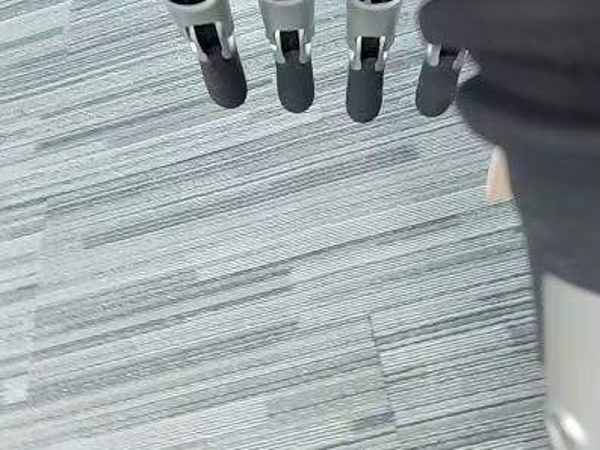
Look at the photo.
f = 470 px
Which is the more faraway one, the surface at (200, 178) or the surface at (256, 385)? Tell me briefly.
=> Farther: the surface at (200, 178)
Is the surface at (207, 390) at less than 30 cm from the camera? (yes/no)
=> no
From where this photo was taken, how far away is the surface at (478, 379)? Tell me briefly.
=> Roughly 49.9 cm from the viewpoint.
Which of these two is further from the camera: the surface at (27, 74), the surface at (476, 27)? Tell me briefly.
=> The surface at (27, 74) is farther.
